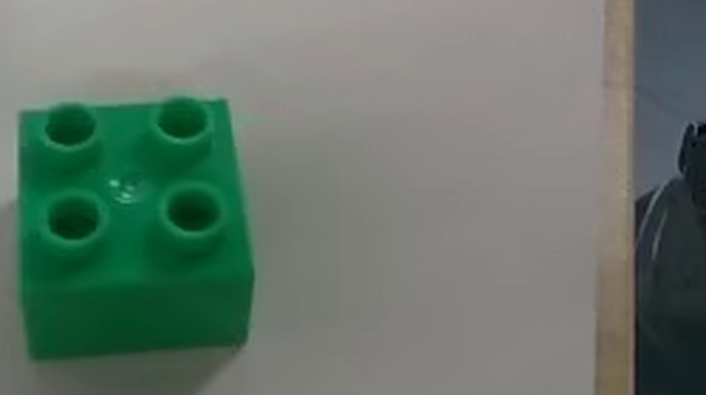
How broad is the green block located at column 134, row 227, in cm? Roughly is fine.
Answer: 3
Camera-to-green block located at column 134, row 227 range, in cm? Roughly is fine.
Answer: 15
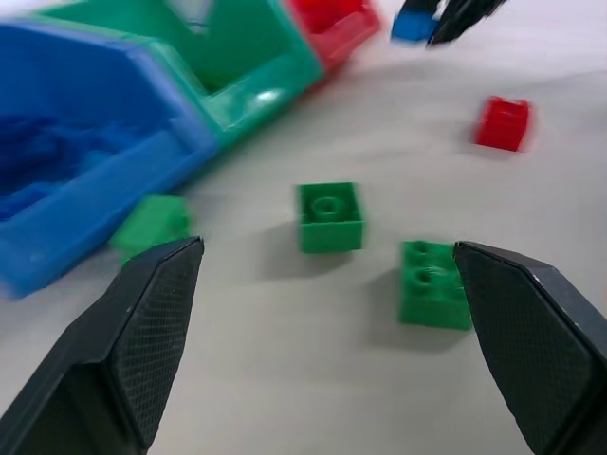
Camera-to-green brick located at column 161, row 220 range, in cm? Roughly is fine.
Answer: 17
